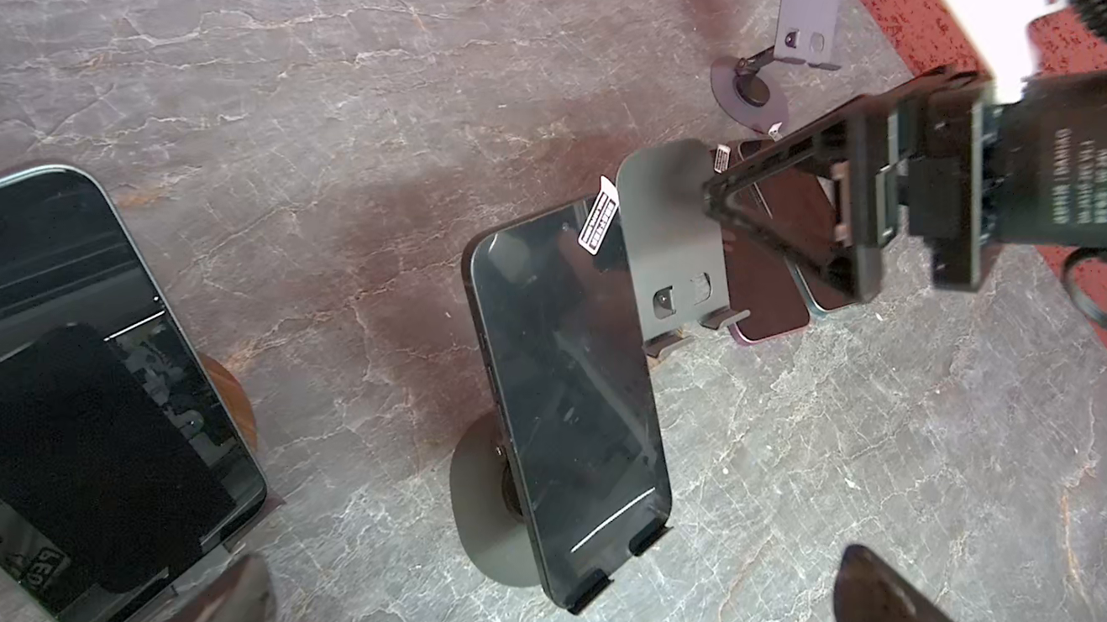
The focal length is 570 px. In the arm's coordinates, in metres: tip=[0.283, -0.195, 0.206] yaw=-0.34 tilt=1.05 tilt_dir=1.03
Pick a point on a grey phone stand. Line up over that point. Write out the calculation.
Grey phone stand: at (483, 499)
Where the gripper would land: (401, 615)
Offset right in the picture ≈ 0.034 m
Offset up in the picture ≈ 0.047 m
Picture right, in the arm's axes = (cos(yaw), sin(yaw)) = (cos(-0.34), sin(-0.34)) = (0.943, -0.333)
Picture up, in the arm's axes = (-sin(yaw), cos(yaw)) = (0.333, 0.943)
Move = offset right × picture right + offset up × picture up = 0.034 × (0.943, -0.333) + 0.047 × (0.333, 0.943) = (0.048, 0.033) m
Target = tip + move = (0.283, -0.195) + (0.048, 0.033) = (0.331, -0.162) m
Length of the move = √(0.048² + 0.033²) = 0.058 m
Lined up before the move (within 0.02 m)? 0.058 ≥ 0.02, so no
